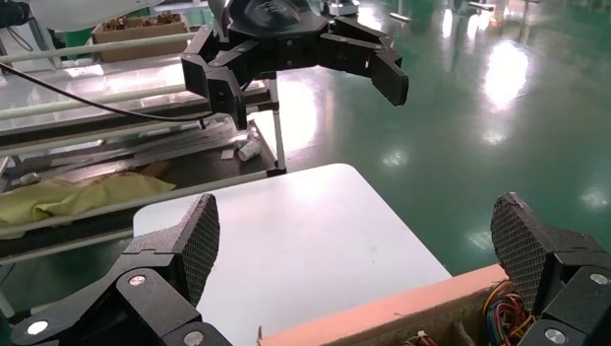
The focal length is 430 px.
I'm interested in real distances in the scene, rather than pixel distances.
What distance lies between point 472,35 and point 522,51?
63.0 centimetres

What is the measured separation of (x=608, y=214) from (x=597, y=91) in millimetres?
1648

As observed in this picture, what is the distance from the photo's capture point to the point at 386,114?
3.01 m

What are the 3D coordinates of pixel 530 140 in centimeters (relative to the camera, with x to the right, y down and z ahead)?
(141.2, -20.4, 261.8)

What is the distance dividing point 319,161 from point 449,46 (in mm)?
2474

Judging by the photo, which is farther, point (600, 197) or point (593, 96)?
point (593, 96)

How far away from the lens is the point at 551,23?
4.79 m

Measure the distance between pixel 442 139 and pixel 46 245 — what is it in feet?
7.09

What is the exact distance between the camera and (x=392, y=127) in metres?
2.84

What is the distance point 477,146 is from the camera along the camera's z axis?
2590 mm

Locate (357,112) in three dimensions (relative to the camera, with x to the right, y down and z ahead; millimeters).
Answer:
(375, -427, 3063)

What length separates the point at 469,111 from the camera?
3.00m

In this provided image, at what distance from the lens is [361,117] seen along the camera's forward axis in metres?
3.00

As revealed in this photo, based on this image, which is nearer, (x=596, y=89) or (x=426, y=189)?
(x=426, y=189)

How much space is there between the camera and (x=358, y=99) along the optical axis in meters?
3.26

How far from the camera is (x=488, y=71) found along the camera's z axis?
363.8 centimetres

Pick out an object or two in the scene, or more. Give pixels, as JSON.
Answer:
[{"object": "white table", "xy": [299, 228]}, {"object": "shelf rack", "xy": [54, 139]}]
